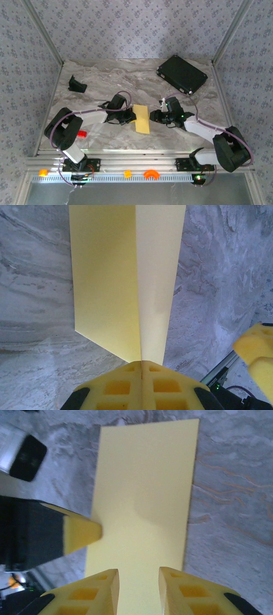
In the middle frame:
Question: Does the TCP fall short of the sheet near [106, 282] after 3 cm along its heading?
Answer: no

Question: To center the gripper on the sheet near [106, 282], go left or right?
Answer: Should be left.

